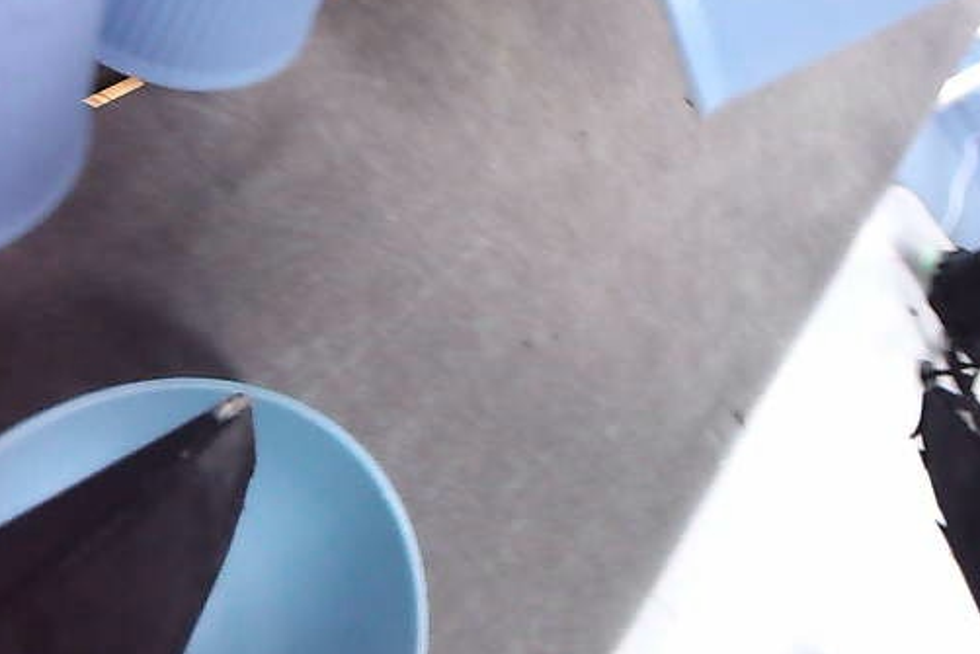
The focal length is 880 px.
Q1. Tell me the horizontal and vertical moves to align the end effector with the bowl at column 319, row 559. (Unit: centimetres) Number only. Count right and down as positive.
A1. (-8.2, 12.2)

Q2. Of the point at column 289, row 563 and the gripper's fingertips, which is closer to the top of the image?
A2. the gripper's fingertips

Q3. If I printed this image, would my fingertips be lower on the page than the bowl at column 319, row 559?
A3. no

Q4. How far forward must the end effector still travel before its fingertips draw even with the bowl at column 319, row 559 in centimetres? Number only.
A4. 10.9

